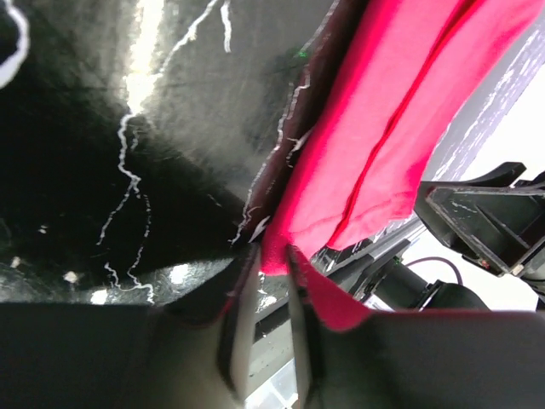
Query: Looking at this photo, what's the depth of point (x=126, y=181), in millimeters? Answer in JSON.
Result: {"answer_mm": 79}
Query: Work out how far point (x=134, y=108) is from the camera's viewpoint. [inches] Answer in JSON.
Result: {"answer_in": 2.7}
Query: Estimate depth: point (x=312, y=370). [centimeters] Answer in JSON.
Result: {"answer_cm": 6.1}
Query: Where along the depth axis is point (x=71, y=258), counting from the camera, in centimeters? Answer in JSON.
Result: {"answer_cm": 8.1}
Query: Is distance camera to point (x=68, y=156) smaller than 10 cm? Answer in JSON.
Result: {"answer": true}
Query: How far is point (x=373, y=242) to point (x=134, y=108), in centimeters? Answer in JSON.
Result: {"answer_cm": 34.0}
